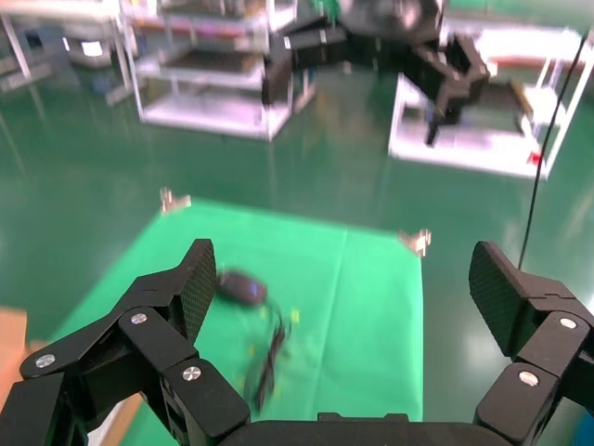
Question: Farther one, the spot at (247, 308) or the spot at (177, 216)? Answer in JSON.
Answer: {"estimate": "spot at (177, 216)"}

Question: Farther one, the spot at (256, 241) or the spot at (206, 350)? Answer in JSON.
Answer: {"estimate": "spot at (256, 241)"}

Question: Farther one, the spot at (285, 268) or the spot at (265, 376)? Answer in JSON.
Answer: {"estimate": "spot at (285, 268)"}

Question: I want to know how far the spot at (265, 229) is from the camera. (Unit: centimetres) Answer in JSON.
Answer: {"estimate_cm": 84.6}

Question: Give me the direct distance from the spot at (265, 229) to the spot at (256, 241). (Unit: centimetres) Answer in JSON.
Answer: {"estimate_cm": 4.2}

